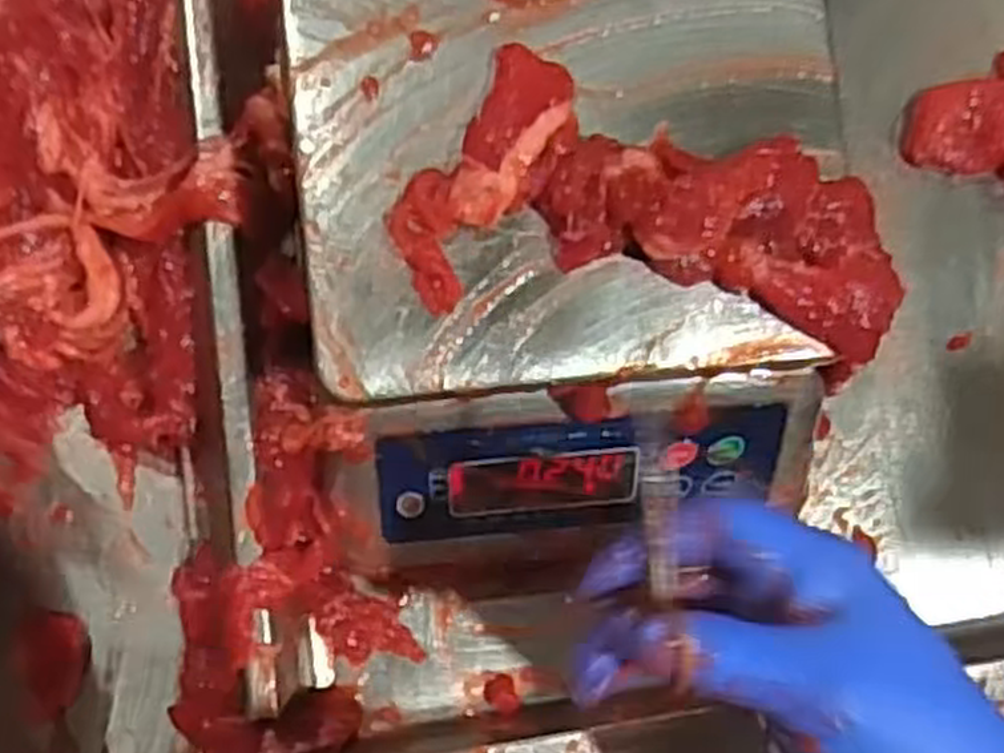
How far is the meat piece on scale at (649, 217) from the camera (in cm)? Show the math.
Opposite edges: (423, 170), (888, 331)
Real size ≈ 19.5 cm
Apparent size = √((888 - 423)² + (331 - 170)²) = 492 px
Focal length ≈ 1030 px
Distance = focal length · real size / apparent size = 1030 · 19.5 / 492 = 40.8 cm
